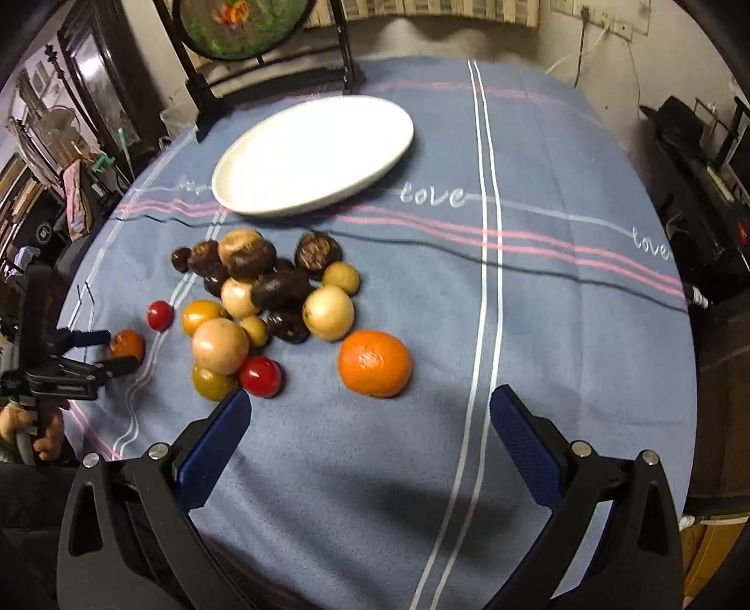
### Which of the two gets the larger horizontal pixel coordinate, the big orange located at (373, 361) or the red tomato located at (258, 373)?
the big orange

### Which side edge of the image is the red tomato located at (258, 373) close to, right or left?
left

